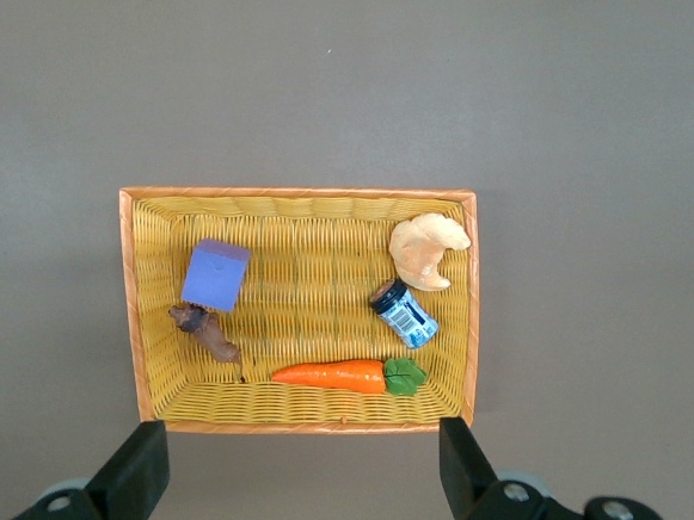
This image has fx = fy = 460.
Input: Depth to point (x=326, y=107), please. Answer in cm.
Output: about 55.6 centimeters
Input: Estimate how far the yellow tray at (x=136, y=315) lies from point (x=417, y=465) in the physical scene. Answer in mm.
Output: about 409 millimeters
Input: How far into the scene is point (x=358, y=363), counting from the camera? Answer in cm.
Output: about 57.8 centimeters
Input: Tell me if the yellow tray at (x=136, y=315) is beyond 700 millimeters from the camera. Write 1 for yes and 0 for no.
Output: 0
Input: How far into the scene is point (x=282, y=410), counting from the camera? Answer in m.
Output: about 0.557 meters
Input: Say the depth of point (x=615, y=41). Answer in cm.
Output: about 56.0 centimeters
